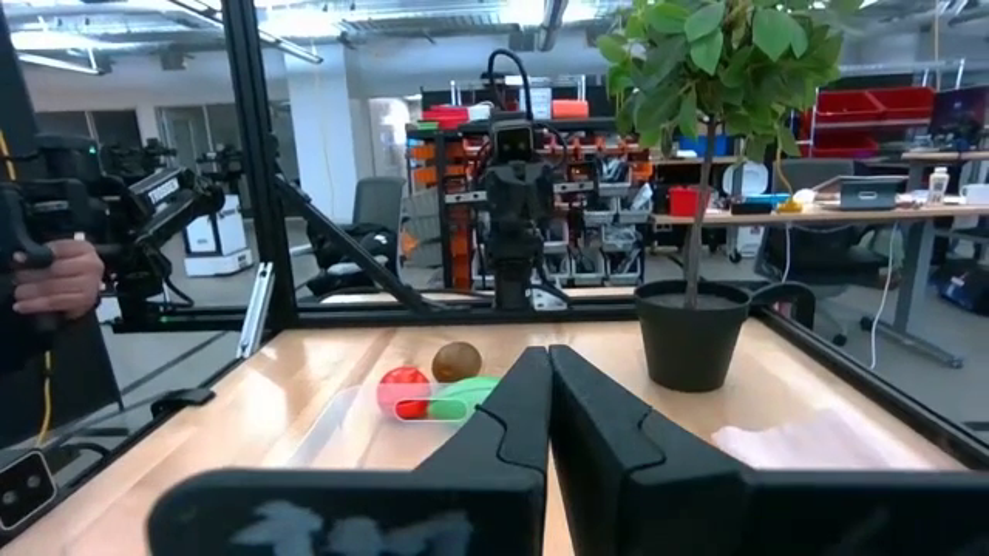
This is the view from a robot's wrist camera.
From the camera's view, to reach the round red toy food, which way must the potted plant travel horizontally?
left
If we drive the gripper forward 20 centimeters, do the fingertips stop short of the point where they'd be even with the round red toy food? Yes or no?
Yes.
Does 15 centimeters of forward motion overshoot the potted plant, in terms of where the gripper's fingertips end up? Yes or no?
No.
To land on the potted plant, should the round red toy food move up or down on screen?
up
